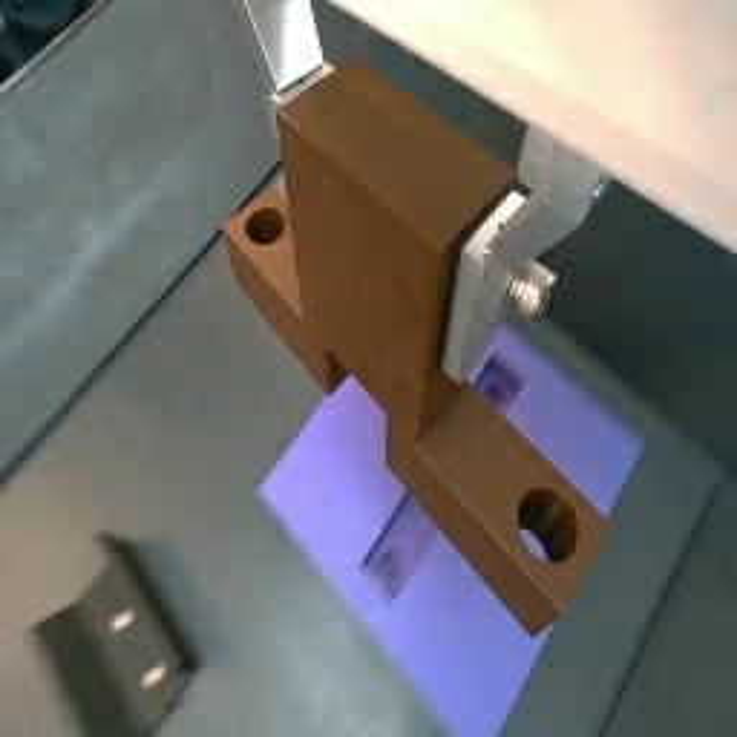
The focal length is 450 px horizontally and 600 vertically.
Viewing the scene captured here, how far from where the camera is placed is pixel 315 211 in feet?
0.437

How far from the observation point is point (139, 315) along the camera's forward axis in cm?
51.1

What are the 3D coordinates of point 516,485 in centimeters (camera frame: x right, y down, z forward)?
(5.2, 2.9, 15.0)

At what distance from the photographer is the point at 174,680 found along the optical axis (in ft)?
1.285

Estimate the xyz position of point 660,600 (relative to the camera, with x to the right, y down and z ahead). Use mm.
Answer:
(257, 149, 380)

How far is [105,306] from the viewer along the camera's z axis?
0.493 meters

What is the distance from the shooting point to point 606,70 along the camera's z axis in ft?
0.206

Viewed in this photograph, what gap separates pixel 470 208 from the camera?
106 mm

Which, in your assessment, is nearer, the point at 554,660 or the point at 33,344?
the point at 554,660

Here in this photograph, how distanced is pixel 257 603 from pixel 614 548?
32.4cm

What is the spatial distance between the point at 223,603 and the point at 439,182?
391 millimetres

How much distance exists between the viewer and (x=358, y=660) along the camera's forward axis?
0.389 metres

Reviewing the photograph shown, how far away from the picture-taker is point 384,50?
0.458m

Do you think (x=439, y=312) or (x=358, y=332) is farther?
(x=358, y=332)

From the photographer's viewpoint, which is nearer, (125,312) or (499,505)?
(499,505)

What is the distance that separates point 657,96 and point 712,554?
427mm

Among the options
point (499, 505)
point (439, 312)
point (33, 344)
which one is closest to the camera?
point (439, 312)

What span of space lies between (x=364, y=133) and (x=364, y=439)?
290 mm

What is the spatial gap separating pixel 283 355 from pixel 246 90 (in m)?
0.257

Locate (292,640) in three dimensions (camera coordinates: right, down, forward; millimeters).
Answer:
(-61, 183, 399)

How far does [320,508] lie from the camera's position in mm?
379

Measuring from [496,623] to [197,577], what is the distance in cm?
27.2

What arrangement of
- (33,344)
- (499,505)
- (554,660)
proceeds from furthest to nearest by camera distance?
(33,344), (554,660), (499,505)
